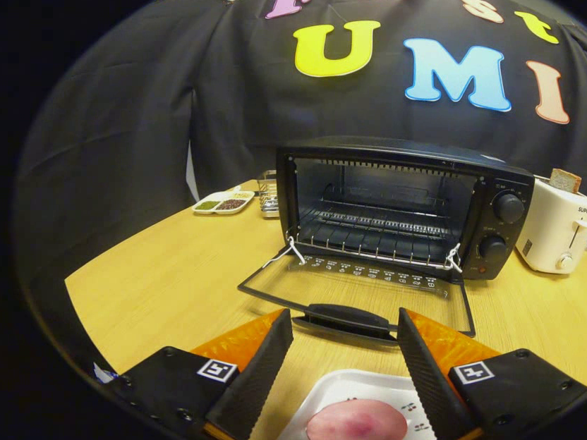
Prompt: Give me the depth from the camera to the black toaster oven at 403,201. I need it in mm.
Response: about 424 mm

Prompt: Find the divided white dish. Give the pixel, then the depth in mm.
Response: 224,203, 587 mm

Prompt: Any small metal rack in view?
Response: yep

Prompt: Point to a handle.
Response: 346,317

